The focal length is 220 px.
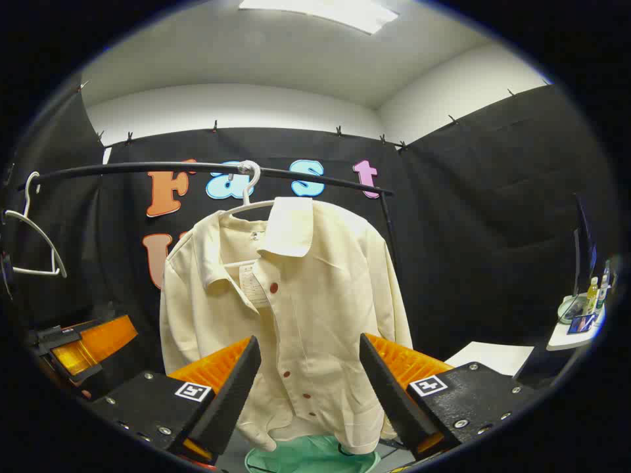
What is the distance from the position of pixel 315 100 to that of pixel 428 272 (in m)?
2.444

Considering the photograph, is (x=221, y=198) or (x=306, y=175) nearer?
(x=306, y=175)

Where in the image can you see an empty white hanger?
(36, 243)

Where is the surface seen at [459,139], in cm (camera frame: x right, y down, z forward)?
(102.4, -77.3, 107.1)

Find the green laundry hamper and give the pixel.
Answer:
(309, 456)

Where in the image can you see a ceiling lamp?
(319, 12)

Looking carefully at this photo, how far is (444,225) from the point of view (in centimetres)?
120.1

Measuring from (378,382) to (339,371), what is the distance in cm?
19.6

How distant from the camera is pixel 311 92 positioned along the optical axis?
212.7 centimetres

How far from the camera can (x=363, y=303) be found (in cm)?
25.7

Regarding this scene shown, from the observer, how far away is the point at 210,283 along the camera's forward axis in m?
0.295

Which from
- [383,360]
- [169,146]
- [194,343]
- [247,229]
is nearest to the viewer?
[383,360]

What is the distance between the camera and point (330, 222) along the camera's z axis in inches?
12.04

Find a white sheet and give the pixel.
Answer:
[490, 357]

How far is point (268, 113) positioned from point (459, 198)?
1914mm

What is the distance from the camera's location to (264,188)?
1.060m

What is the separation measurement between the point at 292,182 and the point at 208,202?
0.466m

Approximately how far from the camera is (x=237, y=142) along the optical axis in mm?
1104

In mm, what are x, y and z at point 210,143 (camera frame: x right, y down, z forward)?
(-628, -647, 1046)

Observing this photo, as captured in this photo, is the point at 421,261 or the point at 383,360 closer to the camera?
the point at 383,360

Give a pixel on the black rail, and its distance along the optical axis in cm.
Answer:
[144, 168], 25.8 cm

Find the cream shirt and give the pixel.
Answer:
(302, 315)

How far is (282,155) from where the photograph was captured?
3.831 feet
